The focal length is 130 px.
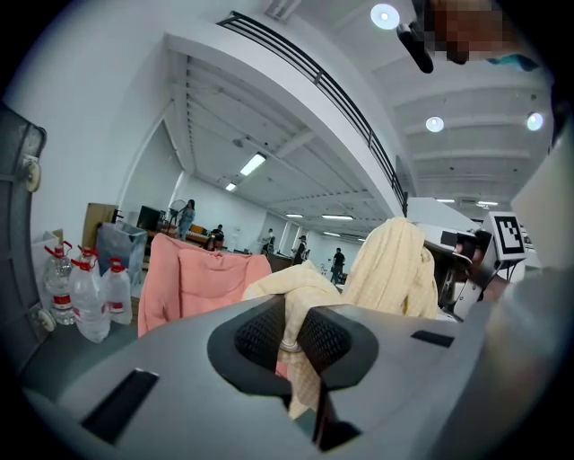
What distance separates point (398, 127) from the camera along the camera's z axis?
294.0 cm

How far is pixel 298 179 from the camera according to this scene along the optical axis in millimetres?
3833

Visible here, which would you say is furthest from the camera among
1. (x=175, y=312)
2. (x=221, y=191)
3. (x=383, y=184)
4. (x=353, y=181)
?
(x=221, y=191)

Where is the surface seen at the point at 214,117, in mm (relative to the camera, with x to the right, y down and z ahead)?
(-1424, -2194, 2021)

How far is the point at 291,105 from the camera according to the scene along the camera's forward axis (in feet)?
4.276

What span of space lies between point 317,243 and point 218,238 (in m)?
5.075

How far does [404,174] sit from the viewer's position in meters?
4.406

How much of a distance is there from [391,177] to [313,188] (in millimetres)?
2443

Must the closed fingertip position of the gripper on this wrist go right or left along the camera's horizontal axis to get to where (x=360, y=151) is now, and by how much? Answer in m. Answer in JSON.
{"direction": "right", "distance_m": 1.195}

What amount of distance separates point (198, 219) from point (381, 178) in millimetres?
6676

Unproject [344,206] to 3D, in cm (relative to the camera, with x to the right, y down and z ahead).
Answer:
(198.4, -80.7, 448.5)

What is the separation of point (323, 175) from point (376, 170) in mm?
1274

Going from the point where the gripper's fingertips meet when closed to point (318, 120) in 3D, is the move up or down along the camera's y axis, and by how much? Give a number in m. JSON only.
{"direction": "up", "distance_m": 1.425}

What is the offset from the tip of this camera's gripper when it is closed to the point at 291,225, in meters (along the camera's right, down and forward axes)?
(0.159, -0.272, 6.677)

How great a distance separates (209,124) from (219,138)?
0.495 metres

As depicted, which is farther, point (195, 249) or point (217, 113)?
point (217, 113)

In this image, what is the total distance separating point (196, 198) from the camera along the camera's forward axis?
5273 mm

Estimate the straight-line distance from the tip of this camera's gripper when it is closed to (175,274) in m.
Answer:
0.644

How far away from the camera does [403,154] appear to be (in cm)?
366.0

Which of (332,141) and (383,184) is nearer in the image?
(332,141)

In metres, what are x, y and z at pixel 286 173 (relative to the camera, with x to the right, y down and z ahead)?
(-0.033, -1.590, 3.724)

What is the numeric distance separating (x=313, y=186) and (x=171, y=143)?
162.04 inches

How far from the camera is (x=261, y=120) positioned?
6.473ft

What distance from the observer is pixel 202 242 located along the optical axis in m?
5.721

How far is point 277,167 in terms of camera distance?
3.521 metres

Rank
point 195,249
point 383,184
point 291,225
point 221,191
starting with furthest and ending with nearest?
point 291,225, point 221,191, point 383,184, point 195,249

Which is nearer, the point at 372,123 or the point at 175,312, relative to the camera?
the point at 175,312
